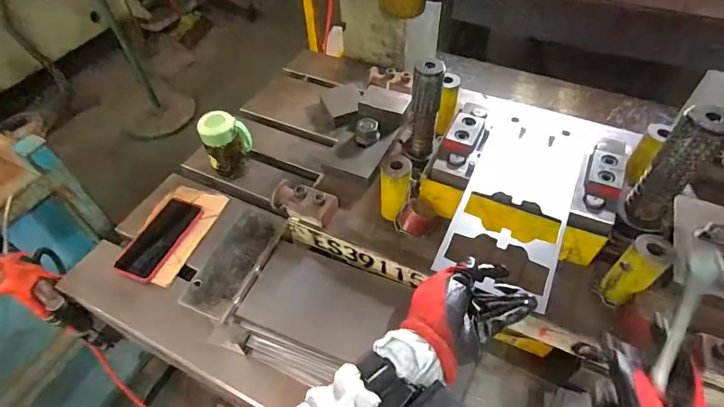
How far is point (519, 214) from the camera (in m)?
0.52
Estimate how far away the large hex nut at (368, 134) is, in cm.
66.0
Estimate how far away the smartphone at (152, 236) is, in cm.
72.4
